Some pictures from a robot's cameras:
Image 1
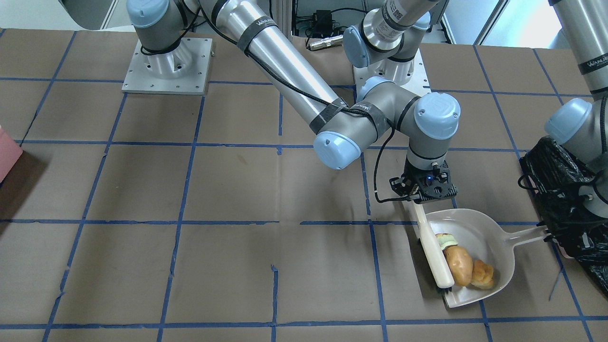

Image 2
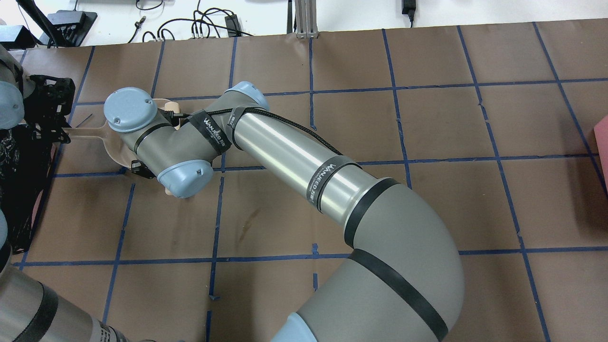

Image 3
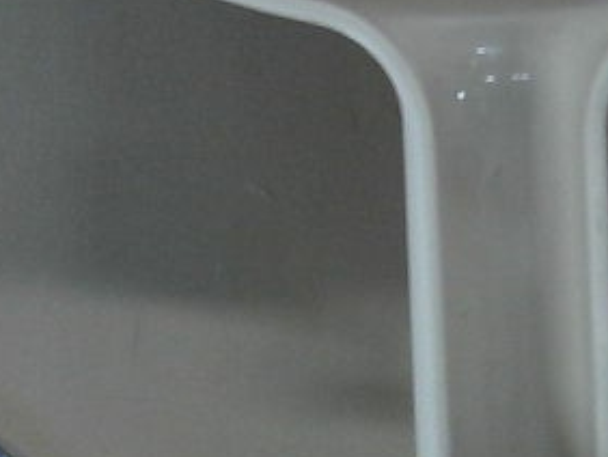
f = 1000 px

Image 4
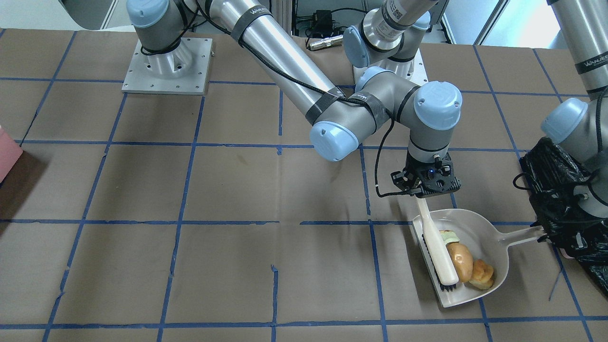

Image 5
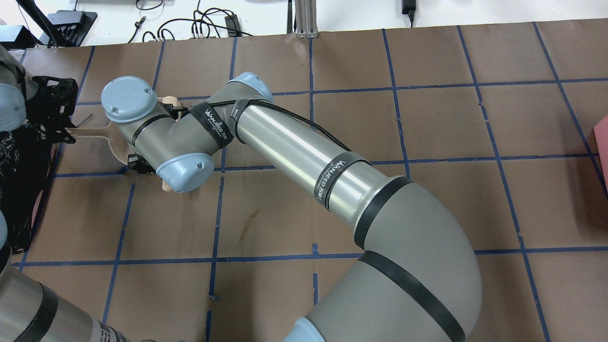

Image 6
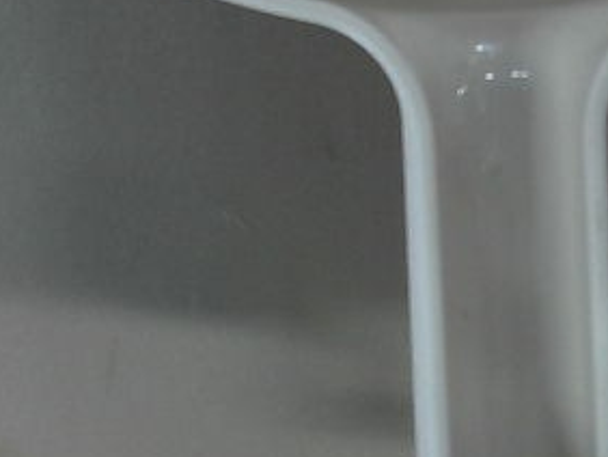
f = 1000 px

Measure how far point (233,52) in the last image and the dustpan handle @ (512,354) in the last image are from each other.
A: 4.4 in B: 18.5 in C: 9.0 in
A: 4.4 in
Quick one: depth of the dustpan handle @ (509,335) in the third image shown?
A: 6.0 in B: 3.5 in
A: 6.0 in
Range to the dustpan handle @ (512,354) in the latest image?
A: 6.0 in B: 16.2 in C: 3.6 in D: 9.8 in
A: 6.0 in
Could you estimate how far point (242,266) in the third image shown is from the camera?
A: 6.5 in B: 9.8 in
B: 9.8 in
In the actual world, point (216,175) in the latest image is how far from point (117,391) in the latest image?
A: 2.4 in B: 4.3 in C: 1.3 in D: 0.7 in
A: 2.4 in
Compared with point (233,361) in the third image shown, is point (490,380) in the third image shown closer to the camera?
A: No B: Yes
B: Yes
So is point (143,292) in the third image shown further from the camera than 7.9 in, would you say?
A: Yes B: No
A: Yes
